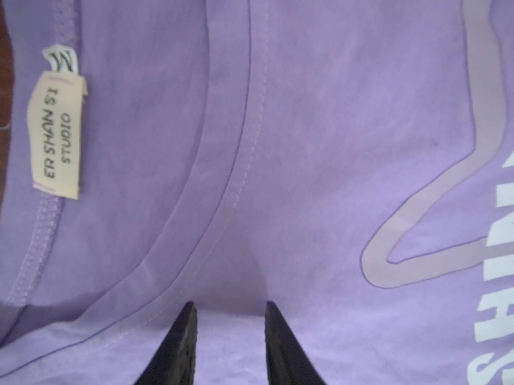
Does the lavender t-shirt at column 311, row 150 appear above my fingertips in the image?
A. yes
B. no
A
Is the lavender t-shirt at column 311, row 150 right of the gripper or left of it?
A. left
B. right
B
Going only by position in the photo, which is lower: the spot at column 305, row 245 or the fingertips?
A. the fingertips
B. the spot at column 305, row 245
A
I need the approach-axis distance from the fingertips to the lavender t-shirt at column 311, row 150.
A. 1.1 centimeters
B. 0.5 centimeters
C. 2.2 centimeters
C
